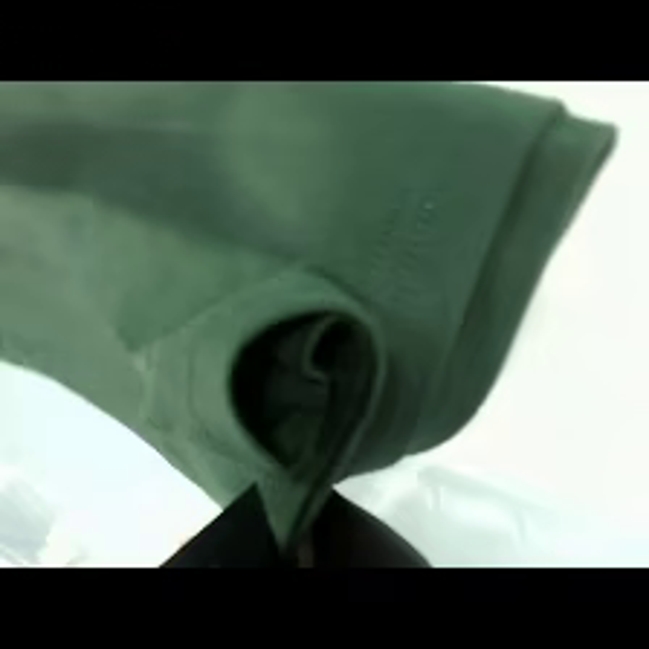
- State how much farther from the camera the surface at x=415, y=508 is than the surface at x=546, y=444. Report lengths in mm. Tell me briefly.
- The depth of the surface at x=415, y=508 exceeds that of the surface at x=546, y=444 by 52 millimeters.
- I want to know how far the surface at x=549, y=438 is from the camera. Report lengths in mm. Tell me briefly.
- The range from the camera to the surface at x=549, y=438 is 251 millimeters.
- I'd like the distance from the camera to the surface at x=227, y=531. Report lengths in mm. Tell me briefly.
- The surface at x=227, y=531 has a depth from the camera of 148 millimeters.
